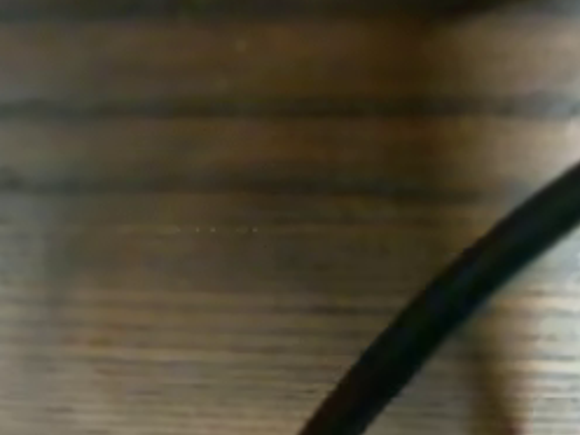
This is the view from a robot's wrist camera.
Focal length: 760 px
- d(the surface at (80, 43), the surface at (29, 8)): 0.6 centimeters
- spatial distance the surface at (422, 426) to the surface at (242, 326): 2.7 centimeters
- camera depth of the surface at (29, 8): 7.3 centimeters
